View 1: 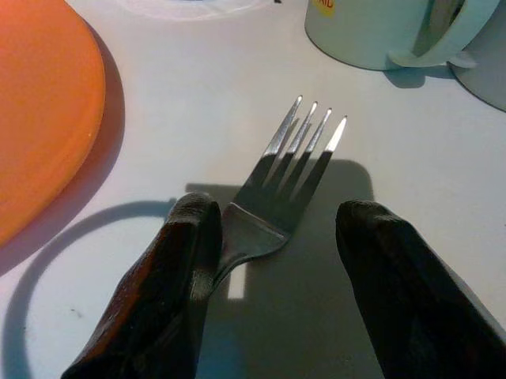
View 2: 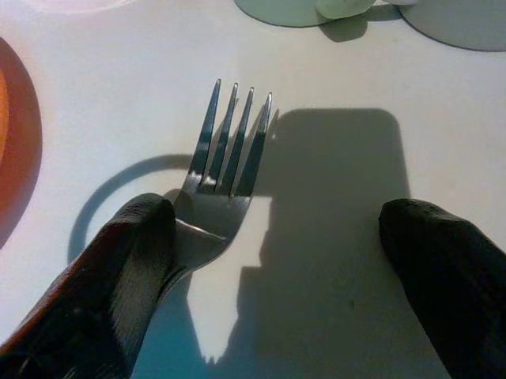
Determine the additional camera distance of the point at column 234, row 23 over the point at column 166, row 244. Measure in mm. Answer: It's 68 millimetres deeper.
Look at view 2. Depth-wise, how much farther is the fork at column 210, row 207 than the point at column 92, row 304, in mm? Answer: Around 56 millimetres, I think.
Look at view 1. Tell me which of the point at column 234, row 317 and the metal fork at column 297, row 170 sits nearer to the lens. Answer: The point at column 234, row 317, by the look of it.
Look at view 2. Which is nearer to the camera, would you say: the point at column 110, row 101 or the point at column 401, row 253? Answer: The point at column 401, row 253 is closer.
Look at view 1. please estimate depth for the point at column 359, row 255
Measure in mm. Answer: About 87 millimetres.
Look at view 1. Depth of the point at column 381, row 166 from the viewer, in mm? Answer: It's 137 millimetres away.
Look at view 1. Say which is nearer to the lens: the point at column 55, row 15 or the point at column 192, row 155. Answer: The point at column 192, row 155 is nearer the lens.
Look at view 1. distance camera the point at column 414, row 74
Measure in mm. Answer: The camera is 176 millimetres from the point at column 414, row 74.
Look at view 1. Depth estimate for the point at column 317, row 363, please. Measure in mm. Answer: Somewhere near 92 millimetres.
